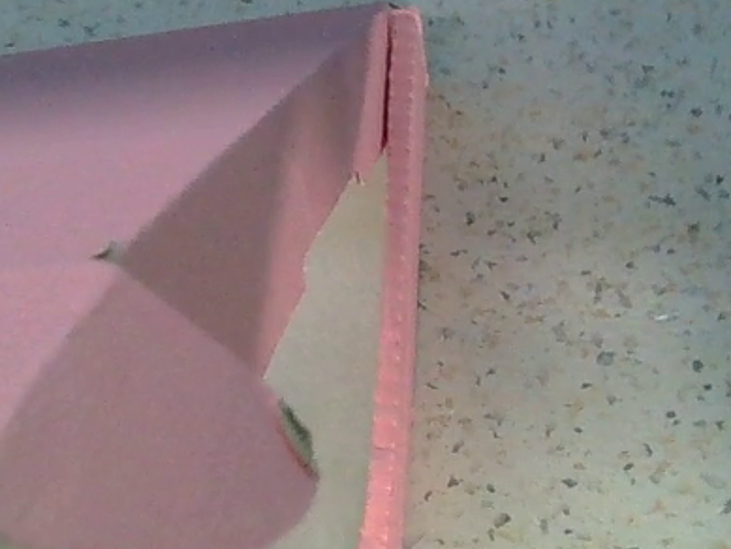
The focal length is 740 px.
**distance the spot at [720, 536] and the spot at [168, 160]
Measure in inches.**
approximately 4.9 inches

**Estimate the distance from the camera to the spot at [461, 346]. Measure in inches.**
approximately 6.5 inches

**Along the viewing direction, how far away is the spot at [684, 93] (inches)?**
approximately 6.9 inches

